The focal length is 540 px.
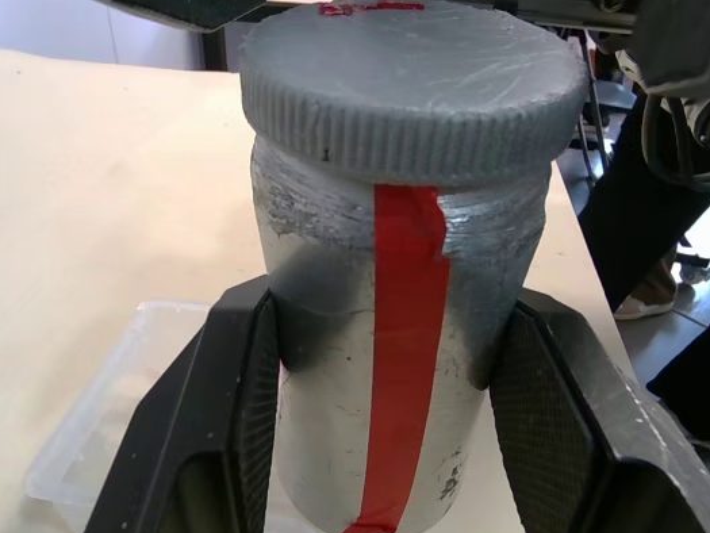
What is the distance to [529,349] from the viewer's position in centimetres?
7.7

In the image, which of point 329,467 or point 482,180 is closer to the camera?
point 482,180

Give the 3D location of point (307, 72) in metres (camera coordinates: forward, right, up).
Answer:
(0.064, -0.006, 0.023)

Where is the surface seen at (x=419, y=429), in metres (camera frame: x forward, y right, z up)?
(0.087, 0.011, -0.026)

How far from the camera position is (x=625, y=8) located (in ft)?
0.374

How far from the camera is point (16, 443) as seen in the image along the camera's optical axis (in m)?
0.223

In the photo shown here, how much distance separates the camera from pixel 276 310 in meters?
0.085

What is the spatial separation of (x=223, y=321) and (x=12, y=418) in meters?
0.215

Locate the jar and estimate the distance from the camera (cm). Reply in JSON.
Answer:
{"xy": [387, 382], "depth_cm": 8.0}

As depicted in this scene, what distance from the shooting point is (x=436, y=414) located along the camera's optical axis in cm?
8.6

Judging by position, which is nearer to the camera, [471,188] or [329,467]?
[471,188]

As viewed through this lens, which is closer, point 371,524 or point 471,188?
point 471,188

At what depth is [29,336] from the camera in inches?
11.04

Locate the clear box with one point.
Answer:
(93,447)

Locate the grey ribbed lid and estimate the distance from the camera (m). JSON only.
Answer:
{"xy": [411, 77], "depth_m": 0.064}

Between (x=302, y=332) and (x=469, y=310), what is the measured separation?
0.082ft

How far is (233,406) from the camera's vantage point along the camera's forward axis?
63mm

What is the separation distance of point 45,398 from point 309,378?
0.702ft

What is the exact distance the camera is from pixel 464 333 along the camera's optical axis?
7.6 centimetres

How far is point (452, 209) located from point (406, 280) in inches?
0.43
